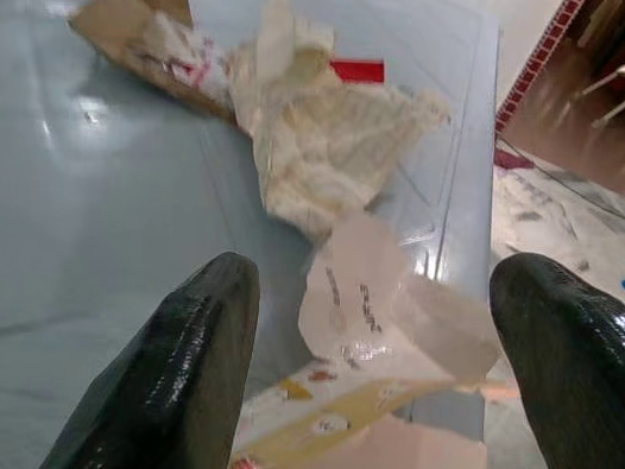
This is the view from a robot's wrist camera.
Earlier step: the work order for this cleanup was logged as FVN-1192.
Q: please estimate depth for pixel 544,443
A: approx. 7.9 centimeters
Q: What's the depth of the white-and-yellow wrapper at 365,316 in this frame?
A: approx. 18.0 centimeters
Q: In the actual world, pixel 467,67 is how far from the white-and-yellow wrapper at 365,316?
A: approx. 38.7 centimeters
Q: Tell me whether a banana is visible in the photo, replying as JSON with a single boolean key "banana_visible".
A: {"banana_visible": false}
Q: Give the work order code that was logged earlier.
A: FVN-1192
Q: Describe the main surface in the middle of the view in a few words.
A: A smooth, shiny grey-blue surface
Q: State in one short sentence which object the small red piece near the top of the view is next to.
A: The small red piece is next to a crumpled cream-coloured paper.
